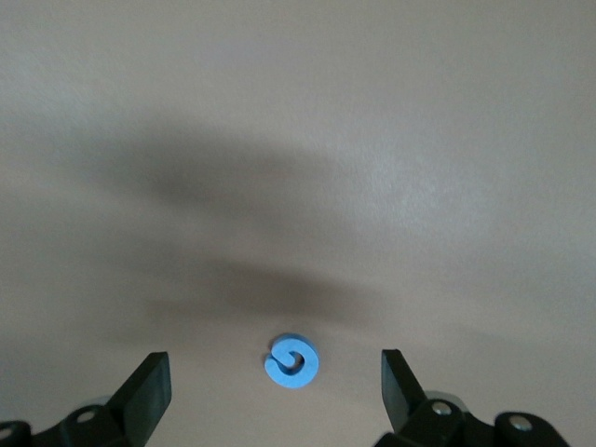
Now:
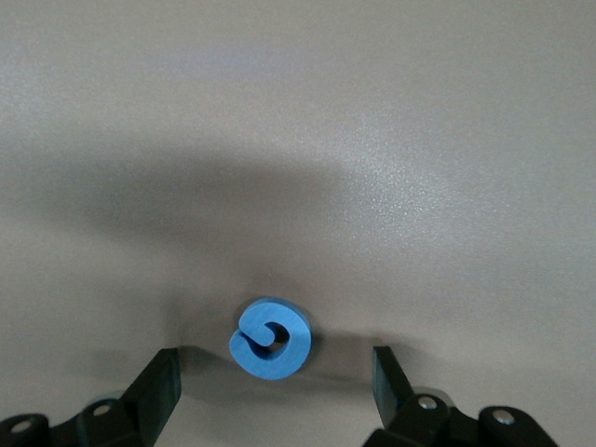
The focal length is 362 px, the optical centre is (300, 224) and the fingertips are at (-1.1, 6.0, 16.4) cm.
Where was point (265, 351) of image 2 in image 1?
[289, 369]
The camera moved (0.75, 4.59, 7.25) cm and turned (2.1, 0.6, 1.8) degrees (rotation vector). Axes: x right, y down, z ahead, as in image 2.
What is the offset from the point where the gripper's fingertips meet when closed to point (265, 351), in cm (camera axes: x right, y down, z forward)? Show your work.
Same point in image 1: (289, 369)
Lens distortion: small
Without the rotation = (289, 369) rotated by (-2.1, -0.6, -1.8) degrees = (290, 385)
Disparity in y = 385 − 351 = 34 px
Pixels from centre = 385 − 224 = 161 px
Depth = (focal length × move down − pixels from centre × move ahead) ÷ disparity = (362 × 4.59 − 161 × 7.25) ÷ 34 = (1661.58 − 1167.25) ÷ 34 = 494.33 ÷ 34 = 14.5 cm
Right of the camera = (x − centre x) × depth ÷ focal length = (265 − 300) × 14.5 ÷ 362 = -1.4 cm
Down from the camera = (y − centre y) × depth ÷ focal length = (351 − 224) × 14.5 ÷ 362 = 5.1 cm
Offset = (right, down, depth) − fingertips = (-1.4, 5.1, 14.5) − (-1.1, 6.0, 16.4) = (-0.3, -0.9, -1.9) cm
Between the fingers? maybe
